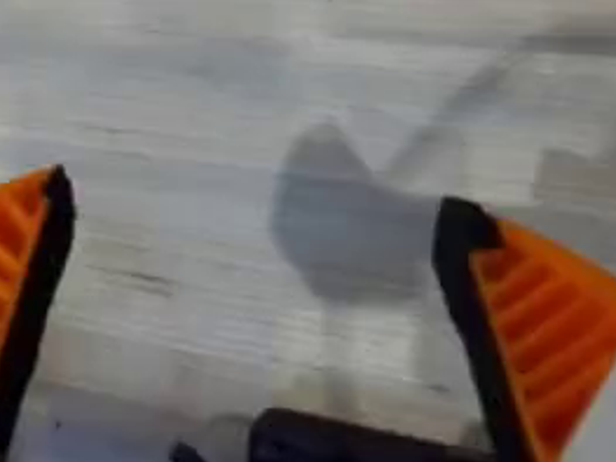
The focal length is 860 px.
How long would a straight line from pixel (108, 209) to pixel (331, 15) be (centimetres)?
12.7 cm.
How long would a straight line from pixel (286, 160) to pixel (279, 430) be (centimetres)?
10.9 cm.
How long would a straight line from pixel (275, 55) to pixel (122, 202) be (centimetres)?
9.2 cm.
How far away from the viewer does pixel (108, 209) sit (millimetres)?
365 mm.
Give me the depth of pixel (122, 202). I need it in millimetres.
363 mm.
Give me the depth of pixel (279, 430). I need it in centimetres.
35.4 cm.
